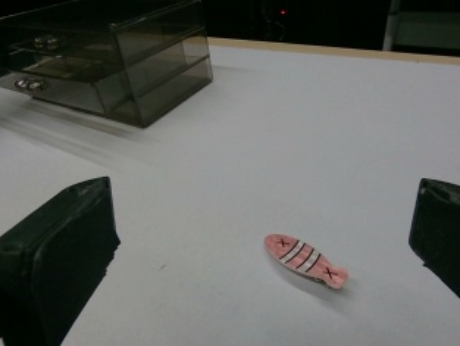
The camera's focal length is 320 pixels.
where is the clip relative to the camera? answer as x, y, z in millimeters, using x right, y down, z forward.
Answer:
(41, 52, 184)
